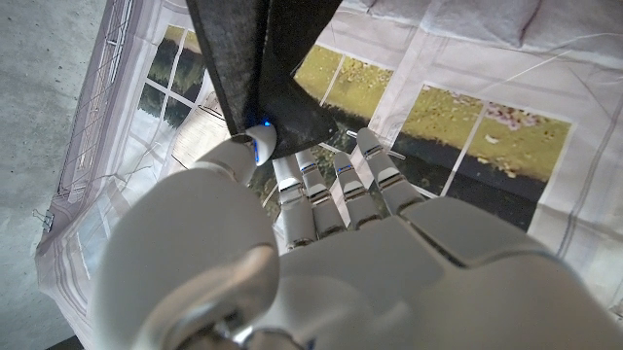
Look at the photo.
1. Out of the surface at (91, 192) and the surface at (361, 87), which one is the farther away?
surface at (91, 192)
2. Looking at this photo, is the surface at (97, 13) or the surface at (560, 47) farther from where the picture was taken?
surface at (97, 13)
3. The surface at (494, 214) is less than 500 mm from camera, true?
yes
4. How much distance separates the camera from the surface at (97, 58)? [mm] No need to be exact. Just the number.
535
